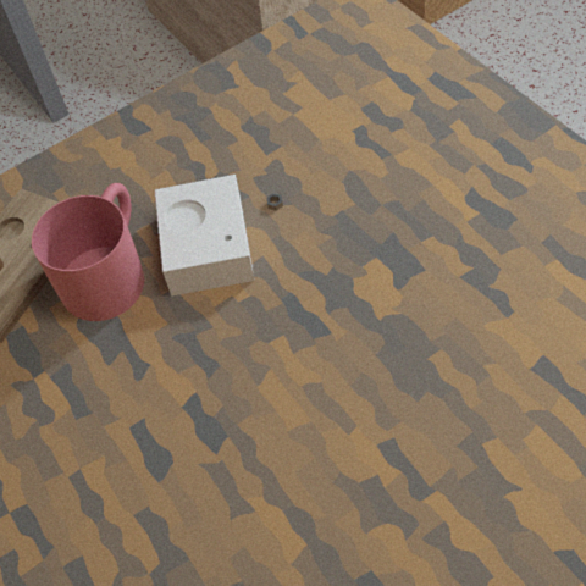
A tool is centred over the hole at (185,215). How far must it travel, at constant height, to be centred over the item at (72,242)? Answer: 84 mm.
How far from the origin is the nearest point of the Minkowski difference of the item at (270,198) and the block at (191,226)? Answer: 22 mm.
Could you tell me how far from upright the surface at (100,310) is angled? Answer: 2 deg.
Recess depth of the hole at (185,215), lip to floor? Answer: 5 mm.
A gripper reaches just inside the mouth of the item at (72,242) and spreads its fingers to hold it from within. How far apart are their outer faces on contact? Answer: 71 mm.
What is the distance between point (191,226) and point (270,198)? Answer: 80 mm.
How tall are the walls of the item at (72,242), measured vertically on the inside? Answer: 65 mm.
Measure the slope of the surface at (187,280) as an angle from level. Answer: 90 deg.
